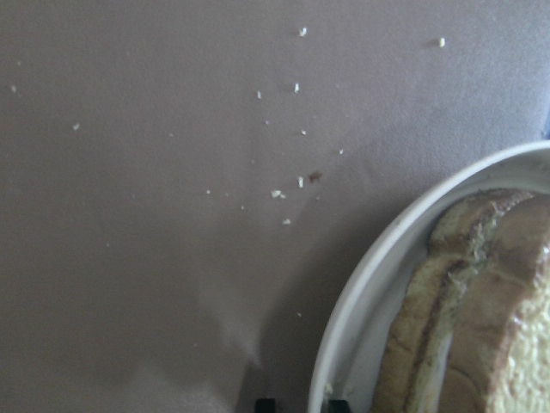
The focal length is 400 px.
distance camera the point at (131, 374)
13.6 centimeters
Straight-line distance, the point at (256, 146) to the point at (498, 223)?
8.8 centimeters
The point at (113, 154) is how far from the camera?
12.5 centimeters
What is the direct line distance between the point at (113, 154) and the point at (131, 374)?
7.4 centimeters
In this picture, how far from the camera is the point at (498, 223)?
13.8 centimeters
